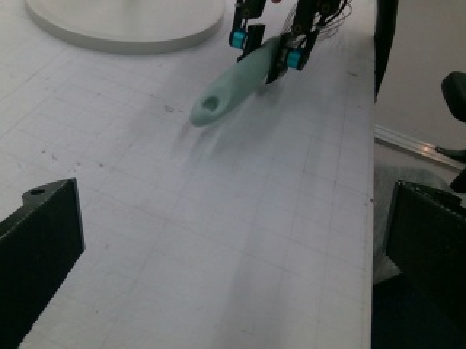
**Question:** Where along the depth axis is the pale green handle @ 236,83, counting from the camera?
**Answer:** Approx. 9.3 in.

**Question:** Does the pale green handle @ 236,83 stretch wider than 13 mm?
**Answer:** Yes.

